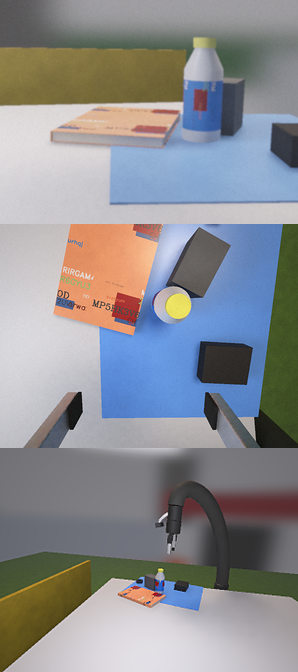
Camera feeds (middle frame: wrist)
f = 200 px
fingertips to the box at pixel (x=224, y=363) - 266 mm
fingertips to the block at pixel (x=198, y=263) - 228 mm
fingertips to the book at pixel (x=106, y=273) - 269 mm
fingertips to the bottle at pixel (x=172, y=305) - 134 mm
